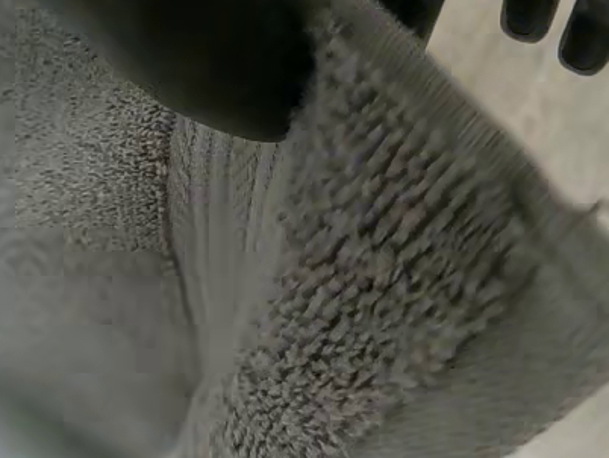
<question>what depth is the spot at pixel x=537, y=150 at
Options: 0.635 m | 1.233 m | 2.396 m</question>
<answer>0.635 m</answer>
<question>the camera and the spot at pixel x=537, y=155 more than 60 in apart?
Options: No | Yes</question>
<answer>No</answer>
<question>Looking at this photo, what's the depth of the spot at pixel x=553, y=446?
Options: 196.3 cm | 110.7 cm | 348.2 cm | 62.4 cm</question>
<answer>62.4 cm</answer>
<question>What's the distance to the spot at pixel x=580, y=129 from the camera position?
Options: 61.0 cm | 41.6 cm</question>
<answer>61.0 cm</answer>
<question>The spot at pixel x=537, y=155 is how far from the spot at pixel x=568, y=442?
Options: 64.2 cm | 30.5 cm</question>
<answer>30.5 cm</answer>
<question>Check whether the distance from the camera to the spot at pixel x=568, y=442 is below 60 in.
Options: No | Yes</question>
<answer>Yes</answer>
